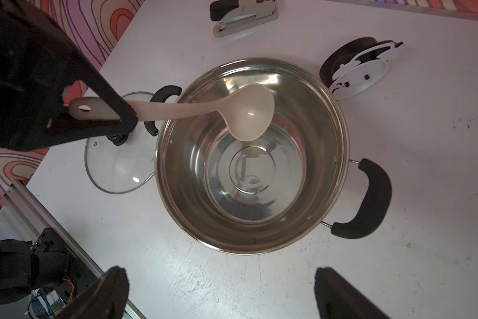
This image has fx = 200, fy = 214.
Estimate the sideways and vertical offset of the spoon seen at [246, 108] from the gripper's line of sight. Answer in a sentence.
=> Getting the TCP in line with the spoon seen at [246, 108] takes 34 mm right and 23 mm up.
Q: lateral offset of the steel pot seen at [246, 196] from the end effector's fingertips. Answer in a sentence.
=> Measured left/right from the fingertips, the steel pot seen at [246, 196] sits 39 mm right.
The steel pot seen at [246, 196] — how far ahead of the fingertips along the approach axis? Answer in a sentence.
=> The approach depth from the fingertips to the steel pot seen at [246, 196] is about 246 mm.
Would the spoon seen at [246, 108] remain out ahead of the end effector after it moves 200 mm forward? Answer yes or no.
=> yes
